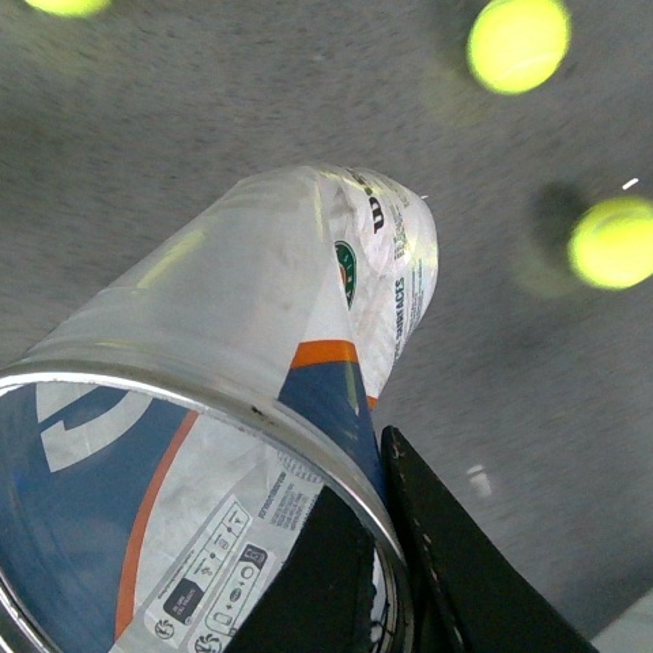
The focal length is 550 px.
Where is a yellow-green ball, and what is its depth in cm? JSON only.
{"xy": [521, 37], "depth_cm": 35.3}
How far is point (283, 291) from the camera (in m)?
0.092
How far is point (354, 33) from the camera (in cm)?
37.8
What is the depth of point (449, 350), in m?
0.394
